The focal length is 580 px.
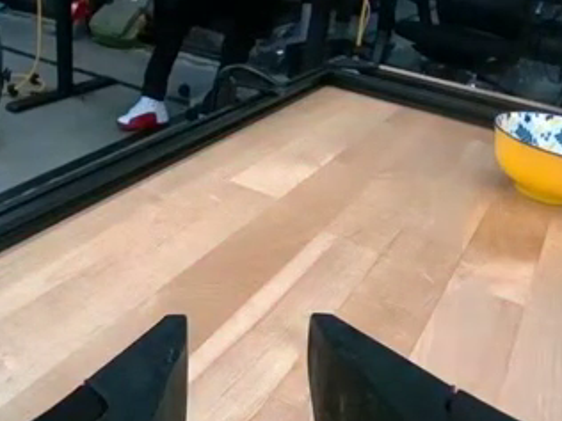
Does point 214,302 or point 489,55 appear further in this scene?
point 489,55

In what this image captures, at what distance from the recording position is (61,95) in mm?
3120

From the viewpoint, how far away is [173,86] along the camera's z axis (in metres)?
3.38

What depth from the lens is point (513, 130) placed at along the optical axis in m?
0.60

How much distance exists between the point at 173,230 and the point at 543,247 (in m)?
0.29

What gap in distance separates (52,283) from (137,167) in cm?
15.8

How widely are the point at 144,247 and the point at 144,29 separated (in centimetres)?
362.9

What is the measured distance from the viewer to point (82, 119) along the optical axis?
2898 mm

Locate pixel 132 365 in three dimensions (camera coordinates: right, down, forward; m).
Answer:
(-0.020, 0.021, 0.077)

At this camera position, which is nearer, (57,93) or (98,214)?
(98,214)

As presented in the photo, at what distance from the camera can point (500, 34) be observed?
257.3 cm

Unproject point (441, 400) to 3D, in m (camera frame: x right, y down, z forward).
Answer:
(0.019, 0.023, 0.074)

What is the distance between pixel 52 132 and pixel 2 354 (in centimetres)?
265.4

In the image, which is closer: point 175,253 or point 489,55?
point 175,253

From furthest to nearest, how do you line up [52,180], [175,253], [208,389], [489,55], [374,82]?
[489,55]
[374,82]
[52,180]
[175,253]
[208,389]

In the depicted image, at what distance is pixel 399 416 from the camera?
0.230 feet

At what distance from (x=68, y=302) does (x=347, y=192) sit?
27.2 cm

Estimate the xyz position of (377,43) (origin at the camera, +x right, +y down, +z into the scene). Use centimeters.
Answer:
(46.4, -82.8, 302.0)

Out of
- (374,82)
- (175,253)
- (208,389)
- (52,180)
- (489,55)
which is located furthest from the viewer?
(489,55)

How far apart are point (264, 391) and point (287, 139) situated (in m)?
0.35

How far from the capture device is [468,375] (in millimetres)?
334

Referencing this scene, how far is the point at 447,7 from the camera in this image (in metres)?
2.72

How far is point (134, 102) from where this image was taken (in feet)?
10.63
